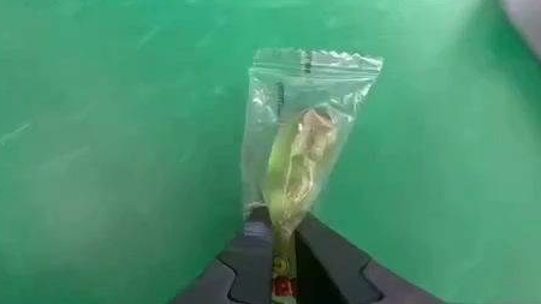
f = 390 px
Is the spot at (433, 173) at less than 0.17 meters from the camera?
Yes.

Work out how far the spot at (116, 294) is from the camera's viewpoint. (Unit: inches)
Around 3.7 inches.

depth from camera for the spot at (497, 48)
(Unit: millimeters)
Around 129 millimeters.

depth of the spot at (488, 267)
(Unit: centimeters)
Around 11.1 centimeters.

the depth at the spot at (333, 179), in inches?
Around 4.3 inches.

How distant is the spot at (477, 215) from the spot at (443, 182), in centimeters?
Around 1.4 centimeters.

